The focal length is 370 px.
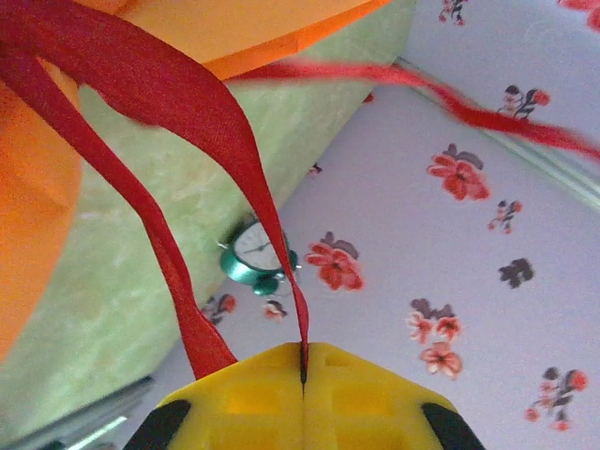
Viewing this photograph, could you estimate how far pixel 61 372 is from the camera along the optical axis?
34.2cm

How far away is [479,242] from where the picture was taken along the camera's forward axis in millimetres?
642

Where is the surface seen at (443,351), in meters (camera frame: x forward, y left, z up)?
(0.624, -0.245, -0.215)

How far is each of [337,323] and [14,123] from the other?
60.2 cm

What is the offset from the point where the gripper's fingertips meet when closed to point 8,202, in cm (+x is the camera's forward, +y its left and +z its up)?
(0.7, 8.3, 3.6)

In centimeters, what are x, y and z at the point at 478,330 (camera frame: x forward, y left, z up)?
(62.3, -30.4, -18.0)

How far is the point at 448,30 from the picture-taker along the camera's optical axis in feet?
1.78

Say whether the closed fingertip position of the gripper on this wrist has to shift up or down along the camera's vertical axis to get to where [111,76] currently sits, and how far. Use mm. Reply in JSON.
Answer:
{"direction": "up", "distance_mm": 67}

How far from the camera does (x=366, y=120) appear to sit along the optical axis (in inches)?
27.18

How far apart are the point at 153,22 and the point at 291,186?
1.585ft

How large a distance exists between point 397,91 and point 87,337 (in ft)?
2.06

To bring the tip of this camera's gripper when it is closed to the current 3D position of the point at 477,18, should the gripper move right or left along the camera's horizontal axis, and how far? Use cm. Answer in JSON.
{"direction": "right", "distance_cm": 23.8}

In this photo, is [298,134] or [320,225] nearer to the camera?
[298,134]

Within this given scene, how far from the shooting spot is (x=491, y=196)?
64.9 cm

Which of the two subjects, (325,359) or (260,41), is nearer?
(325,359)

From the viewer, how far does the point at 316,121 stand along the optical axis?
1.649 feet

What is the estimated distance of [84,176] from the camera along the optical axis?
215mm

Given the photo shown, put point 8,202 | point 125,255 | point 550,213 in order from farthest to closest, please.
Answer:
point 550,213 → point 125,255 → point 8,202

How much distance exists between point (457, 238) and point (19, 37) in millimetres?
658

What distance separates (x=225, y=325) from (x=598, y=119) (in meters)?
0.66

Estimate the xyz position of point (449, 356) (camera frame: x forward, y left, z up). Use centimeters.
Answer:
(62.2, -25.4, -22.4)

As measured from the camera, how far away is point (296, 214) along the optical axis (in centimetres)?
68.0

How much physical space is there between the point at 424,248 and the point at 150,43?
2.036 ft

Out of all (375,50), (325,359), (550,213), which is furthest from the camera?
(550,213)

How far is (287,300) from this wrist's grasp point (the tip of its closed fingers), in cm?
57.6

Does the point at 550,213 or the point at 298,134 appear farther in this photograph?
the point at 550,213

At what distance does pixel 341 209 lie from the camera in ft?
2.21
